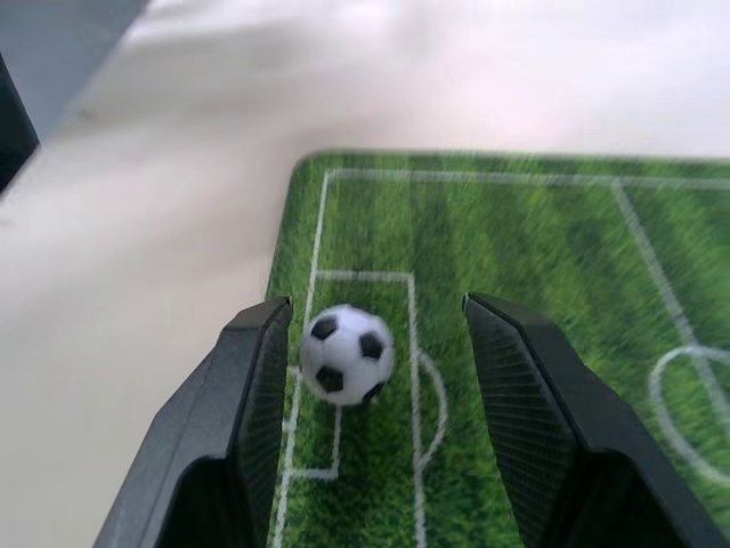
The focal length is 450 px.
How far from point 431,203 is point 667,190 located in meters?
0.087

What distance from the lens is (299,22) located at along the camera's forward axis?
25.8 centimetres

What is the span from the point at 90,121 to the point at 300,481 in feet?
0.613

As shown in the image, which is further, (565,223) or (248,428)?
(565,223)

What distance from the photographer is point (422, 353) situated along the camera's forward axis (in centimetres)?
12.4

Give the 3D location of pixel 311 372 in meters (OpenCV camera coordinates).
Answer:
(-0.011, 0.023, 0.103)

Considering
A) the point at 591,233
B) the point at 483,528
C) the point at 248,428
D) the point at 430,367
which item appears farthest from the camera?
the point at 591,233

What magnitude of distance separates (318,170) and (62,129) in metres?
0.123

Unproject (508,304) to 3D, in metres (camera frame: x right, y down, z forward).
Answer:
(0.030, 0.006, 0.091)

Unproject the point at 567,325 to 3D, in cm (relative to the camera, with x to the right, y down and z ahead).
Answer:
(5.9, 1.5, 12.8)

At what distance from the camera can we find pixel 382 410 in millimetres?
115

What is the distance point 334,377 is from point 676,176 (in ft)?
0.500

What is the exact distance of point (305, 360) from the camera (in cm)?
10.5

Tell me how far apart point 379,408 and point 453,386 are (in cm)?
2.0

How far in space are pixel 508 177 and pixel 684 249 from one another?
0.203ft

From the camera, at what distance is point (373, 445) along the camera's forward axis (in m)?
0.109

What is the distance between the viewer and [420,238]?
5.90 inches

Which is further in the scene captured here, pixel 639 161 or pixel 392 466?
pixel 639 161

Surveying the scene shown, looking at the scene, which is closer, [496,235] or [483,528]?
[483,528]

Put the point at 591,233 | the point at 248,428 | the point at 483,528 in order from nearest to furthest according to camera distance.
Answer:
the point at 248,428, the point at 483,528, the point at 591,233

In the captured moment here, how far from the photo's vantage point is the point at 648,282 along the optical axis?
13.7 centimetres

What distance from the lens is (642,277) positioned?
13.8cm

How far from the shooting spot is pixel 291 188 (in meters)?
0.166
